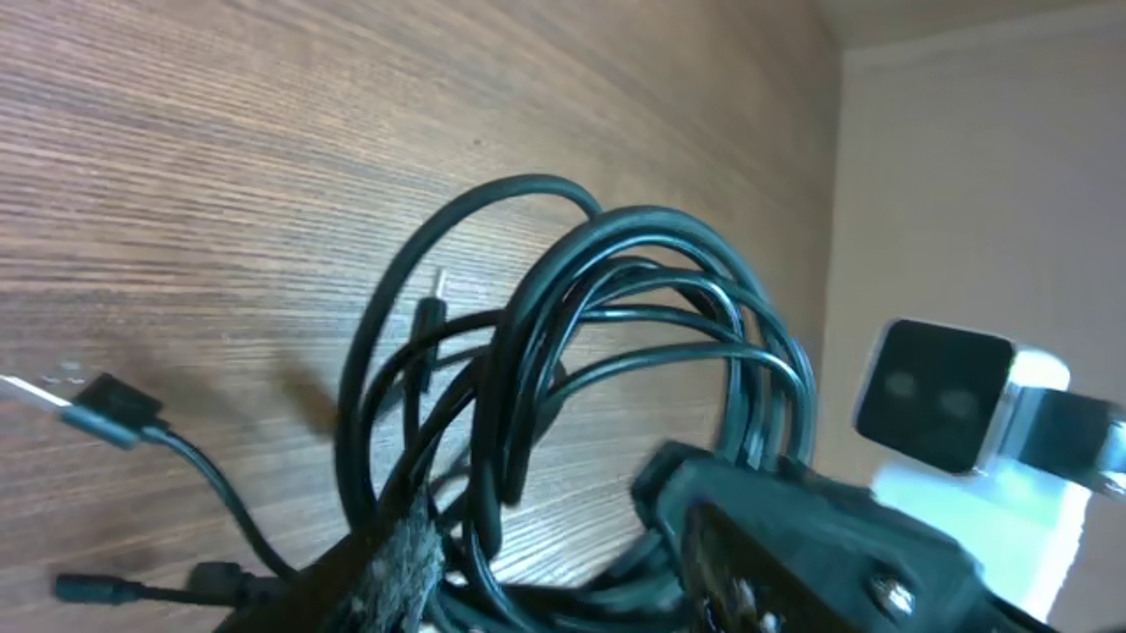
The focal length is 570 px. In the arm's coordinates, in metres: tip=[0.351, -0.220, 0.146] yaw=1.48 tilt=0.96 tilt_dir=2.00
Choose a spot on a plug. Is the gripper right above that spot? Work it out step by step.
Plug: at (113, 414)
Going straight down, the gripper lands at: (202, 401)
Gap right in the picture: about -0.026 m
Gap up in the picture: about -0.001 m
Picture right, in the arm's axes = (cos(yaw), sin(yaw)) = (cos(1.48), sin(1.48)) = (0.091, 0.996)
Picture up, in the arm's axes = (-sin(yaw), cos(yaw)) = (-0.996, 0.091)
Move = gap right * picture right + gap up * picture up = -0.026 * (0.091, 0.996) + (-0.001) * (-0.996, 0.091) = (-0.001, -0.026) m
Target = tip + move = (0.351, -0.220) + (-0.001, -0.026) = (0.350, -0.246) m
Length of the move = sqrt((-0.001)^2 + (-0.026)^2) = 0.026 m
Lined up (within 0.02 m)? 0.026 >= 0.02, so no
